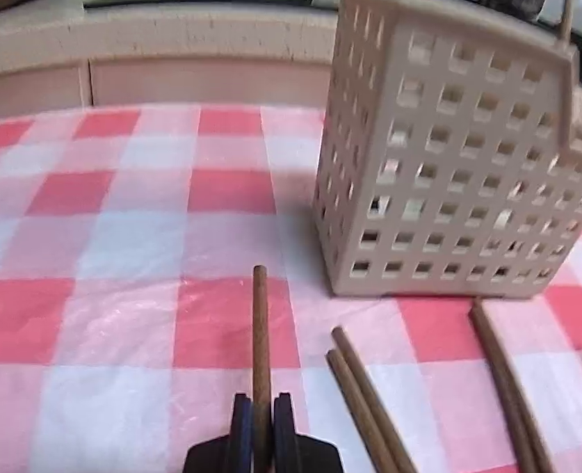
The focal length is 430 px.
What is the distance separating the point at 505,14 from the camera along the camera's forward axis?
1.932 ft

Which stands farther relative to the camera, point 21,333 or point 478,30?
point 21,333

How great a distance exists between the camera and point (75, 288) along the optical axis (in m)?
0.203

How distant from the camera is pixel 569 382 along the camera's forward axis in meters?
0.193

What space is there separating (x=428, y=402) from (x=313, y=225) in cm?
13.3

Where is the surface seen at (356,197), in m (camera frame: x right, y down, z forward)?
(0.028, -0.017, 0.184)

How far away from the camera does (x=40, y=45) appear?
1.074 ft

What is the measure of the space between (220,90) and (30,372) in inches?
12.70

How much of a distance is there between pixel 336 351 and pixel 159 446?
89 mm

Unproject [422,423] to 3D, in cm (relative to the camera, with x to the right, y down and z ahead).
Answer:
(5.8, 7.9, 16.7)

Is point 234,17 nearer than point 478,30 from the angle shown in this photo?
No

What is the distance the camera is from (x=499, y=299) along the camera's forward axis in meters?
0.238

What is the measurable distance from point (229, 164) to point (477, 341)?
0.693 feet

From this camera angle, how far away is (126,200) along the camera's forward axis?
270 mm

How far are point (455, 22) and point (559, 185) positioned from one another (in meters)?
0.101

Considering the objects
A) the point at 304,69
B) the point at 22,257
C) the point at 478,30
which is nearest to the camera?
the point at 478,30

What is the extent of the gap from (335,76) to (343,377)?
0.485 feet

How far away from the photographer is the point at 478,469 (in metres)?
0.151

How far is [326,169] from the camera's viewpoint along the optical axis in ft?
0.779

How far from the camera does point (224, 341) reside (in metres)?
0.190

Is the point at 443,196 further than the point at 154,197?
No

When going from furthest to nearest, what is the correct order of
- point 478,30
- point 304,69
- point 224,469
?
point 304,69 > point 478,30 > point 224,469

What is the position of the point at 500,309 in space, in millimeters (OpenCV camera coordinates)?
(125, 39, 231)
